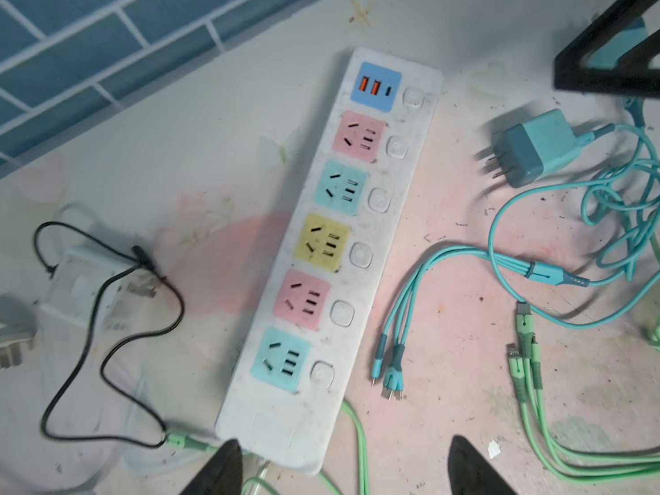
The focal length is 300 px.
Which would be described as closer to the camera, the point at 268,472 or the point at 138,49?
the point at 268,472

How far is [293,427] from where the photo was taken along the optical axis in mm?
196

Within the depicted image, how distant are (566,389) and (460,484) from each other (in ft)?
0.678

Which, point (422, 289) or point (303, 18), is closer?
point (422, 289)

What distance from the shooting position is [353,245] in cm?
22.0

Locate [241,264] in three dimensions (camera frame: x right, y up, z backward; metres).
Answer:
(-0.076, -0.016, -0.265)

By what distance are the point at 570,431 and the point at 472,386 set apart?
0.077 meters

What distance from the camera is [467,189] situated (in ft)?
0.841

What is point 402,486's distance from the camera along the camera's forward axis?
0.691 feet

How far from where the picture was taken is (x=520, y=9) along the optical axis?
288mm

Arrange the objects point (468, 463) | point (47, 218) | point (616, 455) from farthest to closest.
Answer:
1. point (47, 218)
2. point (616, 455)
3. point (468, 463)

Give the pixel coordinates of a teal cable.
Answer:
[501, 216]

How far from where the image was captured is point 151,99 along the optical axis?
314 mm

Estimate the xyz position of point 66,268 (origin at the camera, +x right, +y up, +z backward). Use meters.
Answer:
(-0.211, -0.016, -0.250)

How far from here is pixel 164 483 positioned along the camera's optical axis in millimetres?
232

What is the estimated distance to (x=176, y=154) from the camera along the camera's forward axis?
29.7 centimetres

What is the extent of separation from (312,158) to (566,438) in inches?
11.52

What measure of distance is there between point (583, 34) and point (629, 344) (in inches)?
8.53
